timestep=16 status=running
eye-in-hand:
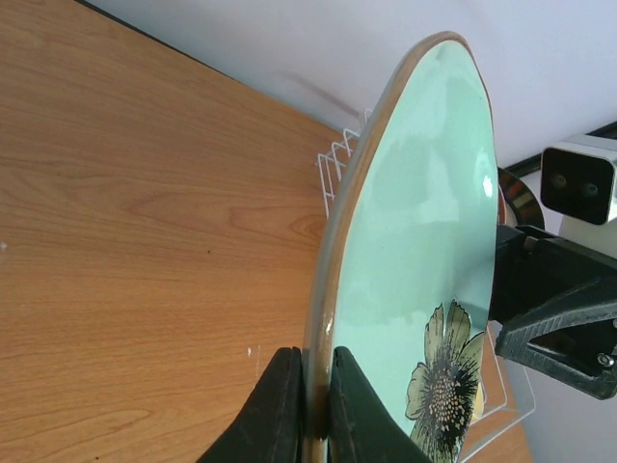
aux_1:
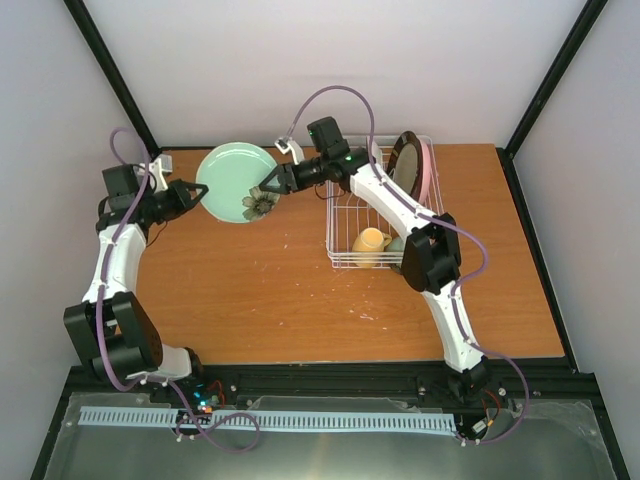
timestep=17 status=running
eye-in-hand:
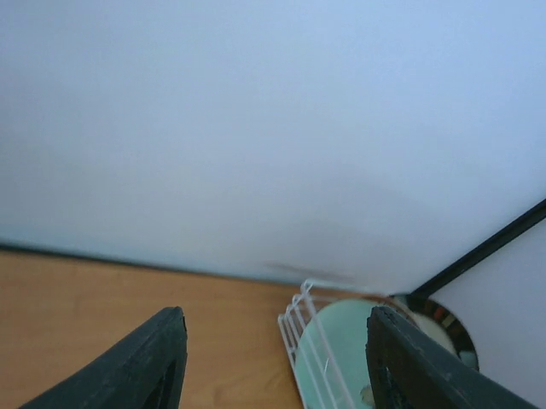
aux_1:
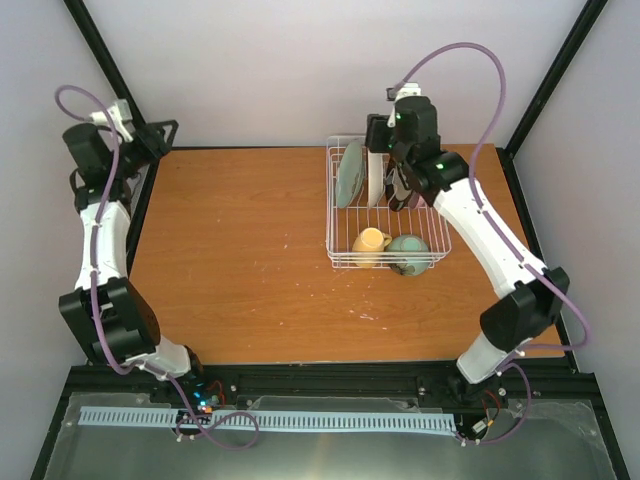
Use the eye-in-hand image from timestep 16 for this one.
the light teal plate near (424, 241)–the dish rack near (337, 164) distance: 0.45 metres
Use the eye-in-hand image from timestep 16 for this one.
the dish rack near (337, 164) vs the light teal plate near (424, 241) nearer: The light teal plate
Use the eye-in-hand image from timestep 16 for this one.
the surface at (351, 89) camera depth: 0.57 metres
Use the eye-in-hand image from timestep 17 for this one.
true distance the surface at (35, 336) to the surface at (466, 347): 0.63 metres
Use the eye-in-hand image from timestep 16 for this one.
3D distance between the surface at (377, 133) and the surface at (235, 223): 0.34 metres
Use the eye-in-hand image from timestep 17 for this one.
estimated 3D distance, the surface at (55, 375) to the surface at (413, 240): 0.71 metres
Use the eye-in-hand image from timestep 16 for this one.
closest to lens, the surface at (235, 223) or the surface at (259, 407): The surface at (259, 407)
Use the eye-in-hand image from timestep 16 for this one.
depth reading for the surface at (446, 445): 0.19 metres
